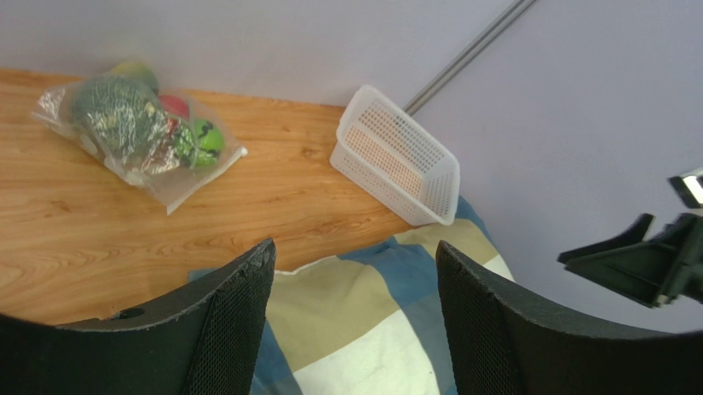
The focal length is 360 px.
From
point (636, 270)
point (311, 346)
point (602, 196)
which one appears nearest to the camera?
point (636, 270)

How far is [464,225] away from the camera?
0.826 m

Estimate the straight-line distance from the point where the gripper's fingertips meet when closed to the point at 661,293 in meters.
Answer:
0.376

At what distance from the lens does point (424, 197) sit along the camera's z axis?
0.975 m

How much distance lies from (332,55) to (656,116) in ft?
2.172

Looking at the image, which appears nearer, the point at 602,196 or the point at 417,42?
the point at 602,196

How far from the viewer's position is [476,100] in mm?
959

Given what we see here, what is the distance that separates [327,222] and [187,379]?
69.2 centimetres

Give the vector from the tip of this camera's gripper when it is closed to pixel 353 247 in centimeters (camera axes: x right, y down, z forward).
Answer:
(-0.4, 8.2, 62.4)

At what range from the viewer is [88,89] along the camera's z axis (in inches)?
19.60

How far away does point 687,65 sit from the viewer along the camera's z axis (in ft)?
2.109

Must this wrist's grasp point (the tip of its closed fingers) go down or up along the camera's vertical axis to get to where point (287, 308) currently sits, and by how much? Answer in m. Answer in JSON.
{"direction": "down", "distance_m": 0.129}

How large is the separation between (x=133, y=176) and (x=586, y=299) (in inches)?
36.81

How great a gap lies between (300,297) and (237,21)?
48.3cm

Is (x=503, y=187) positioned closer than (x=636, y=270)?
No

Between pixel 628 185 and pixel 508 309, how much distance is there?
0.838 meters

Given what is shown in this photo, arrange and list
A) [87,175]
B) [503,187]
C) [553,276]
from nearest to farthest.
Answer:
[87,175]
[553,276]
[503,187]

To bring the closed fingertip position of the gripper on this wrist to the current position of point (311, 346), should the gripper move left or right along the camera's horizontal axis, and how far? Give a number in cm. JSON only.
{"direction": "left", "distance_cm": 5.8}

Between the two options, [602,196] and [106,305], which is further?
[602,196]

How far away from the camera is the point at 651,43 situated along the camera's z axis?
0.675m

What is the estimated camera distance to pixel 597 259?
0.383m

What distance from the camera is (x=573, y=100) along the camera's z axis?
2.583 ft

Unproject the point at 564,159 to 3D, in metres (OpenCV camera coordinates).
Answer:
(0.478, -0.094, 0.814)

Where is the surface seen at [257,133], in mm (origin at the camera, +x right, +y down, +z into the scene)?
(-212, -147, 768)

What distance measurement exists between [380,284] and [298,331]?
15.7 centimetres

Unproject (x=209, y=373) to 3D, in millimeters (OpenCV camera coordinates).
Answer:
(-34, 40, 83)

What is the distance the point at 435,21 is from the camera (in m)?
0.808
